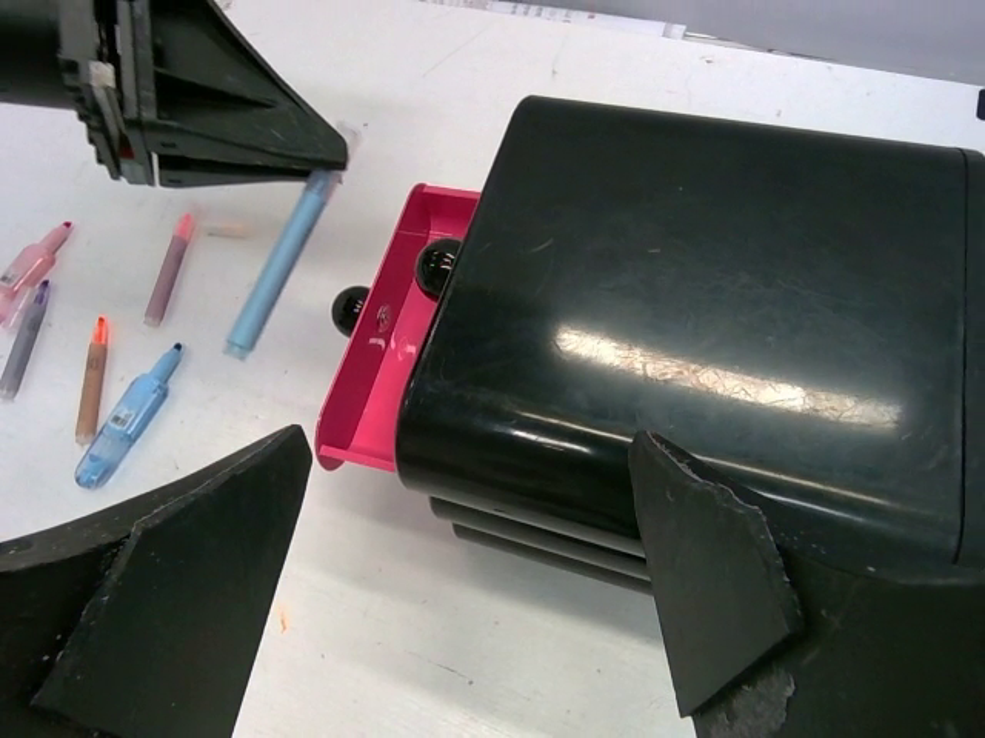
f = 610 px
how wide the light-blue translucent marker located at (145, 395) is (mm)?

Approximately 27 mm.

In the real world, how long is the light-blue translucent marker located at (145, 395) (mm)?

Approximately 117 mm.

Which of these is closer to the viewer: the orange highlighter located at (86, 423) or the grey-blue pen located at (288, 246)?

The grey-blue pen.

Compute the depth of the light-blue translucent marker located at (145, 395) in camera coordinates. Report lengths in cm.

Approximately 43.2 cm.

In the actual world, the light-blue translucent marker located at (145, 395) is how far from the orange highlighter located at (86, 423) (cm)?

Approximately 5.1 cm.

